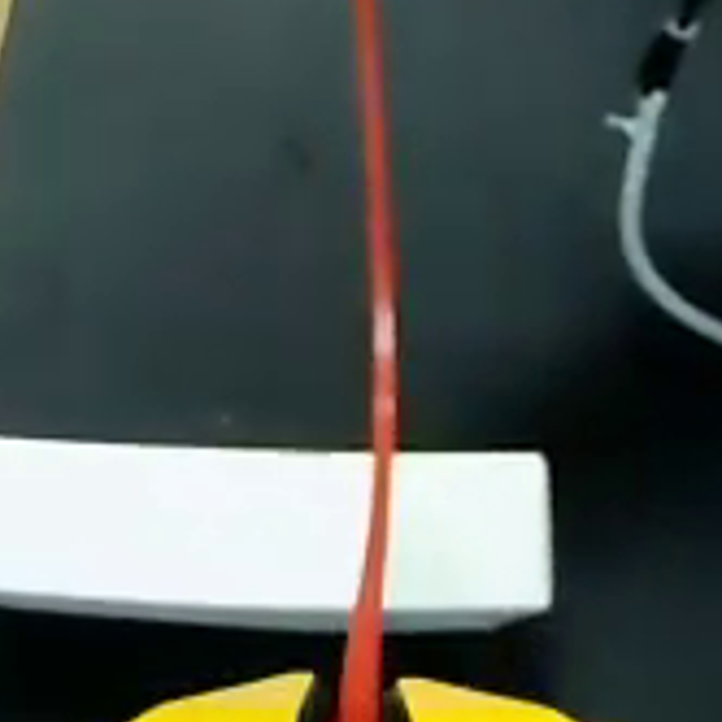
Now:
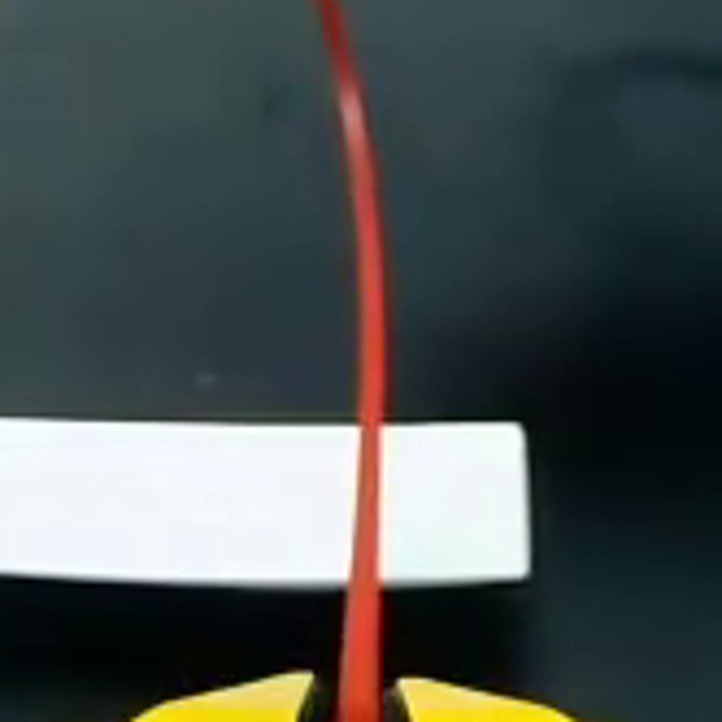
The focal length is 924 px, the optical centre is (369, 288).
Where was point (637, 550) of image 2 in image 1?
[660, 592]
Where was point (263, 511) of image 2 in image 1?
[275, 533]
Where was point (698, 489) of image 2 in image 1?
[721, 531]
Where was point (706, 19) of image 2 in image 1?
out of view
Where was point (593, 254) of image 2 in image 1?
[615, 297]
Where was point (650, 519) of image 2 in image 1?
[673, 561]
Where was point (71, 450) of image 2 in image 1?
[87, 469]
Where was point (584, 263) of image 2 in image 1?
[606, 306]
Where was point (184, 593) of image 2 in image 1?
[198, 629]
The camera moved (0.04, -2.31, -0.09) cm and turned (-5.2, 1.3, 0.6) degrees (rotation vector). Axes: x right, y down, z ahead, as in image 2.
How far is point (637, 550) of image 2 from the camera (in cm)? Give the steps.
Match in image 1: (660, 592)
Lens distortion: too large to triangulate
Depth ≈ 45.9 cm
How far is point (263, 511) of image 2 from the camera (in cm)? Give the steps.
Match in image 1: (275, 533)
Lens distortion: too large to triangulate
Depth ≈ 34.5 cm
